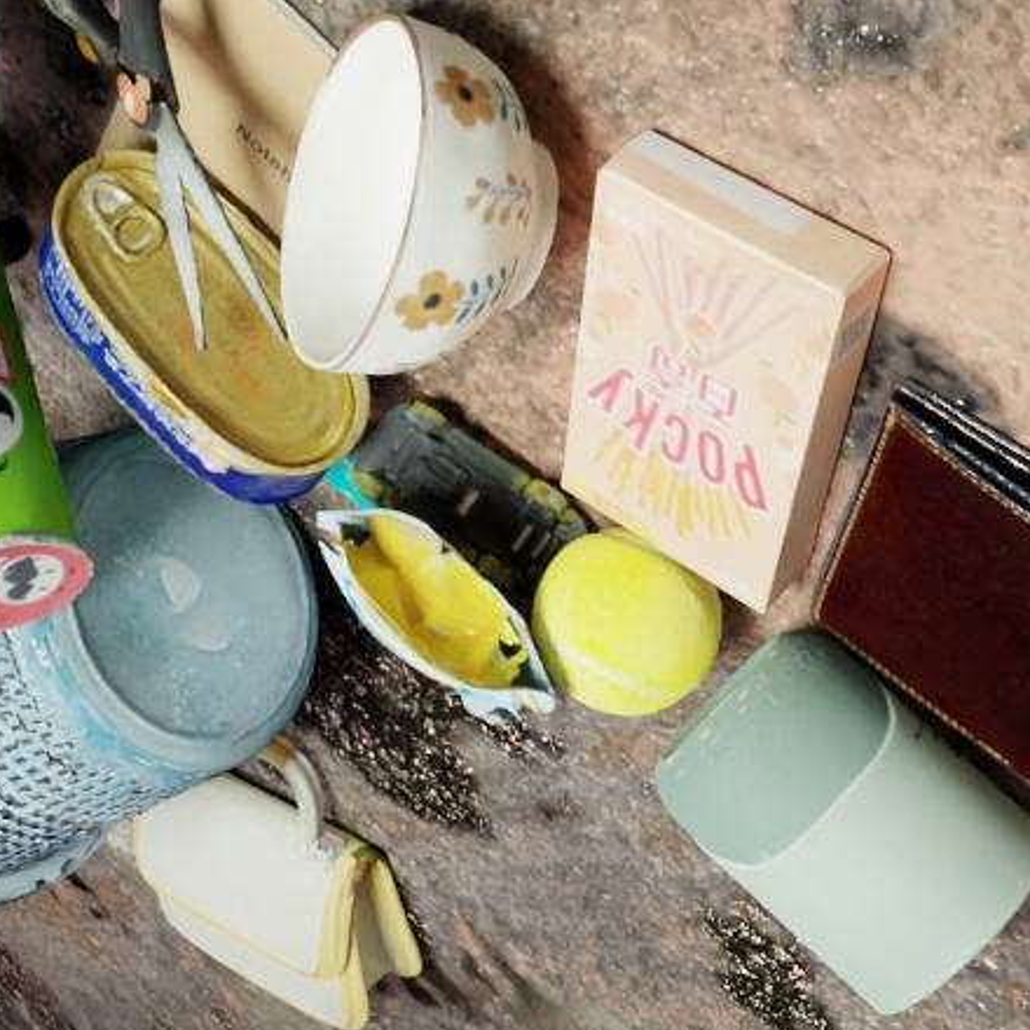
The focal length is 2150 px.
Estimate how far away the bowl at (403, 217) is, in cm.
67.8
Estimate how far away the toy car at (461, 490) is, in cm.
80.2
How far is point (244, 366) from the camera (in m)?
0.794
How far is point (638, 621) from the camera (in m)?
0.723
